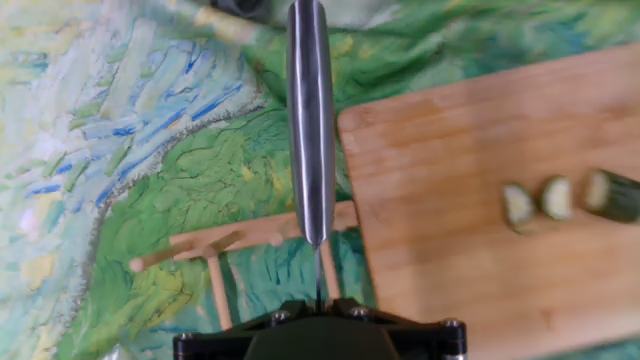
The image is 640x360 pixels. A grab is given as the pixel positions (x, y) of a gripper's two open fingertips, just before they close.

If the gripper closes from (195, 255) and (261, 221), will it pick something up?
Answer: No

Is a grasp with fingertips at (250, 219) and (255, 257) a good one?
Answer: No

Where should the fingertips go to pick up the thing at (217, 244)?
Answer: [[226, 222], [235, 255]]

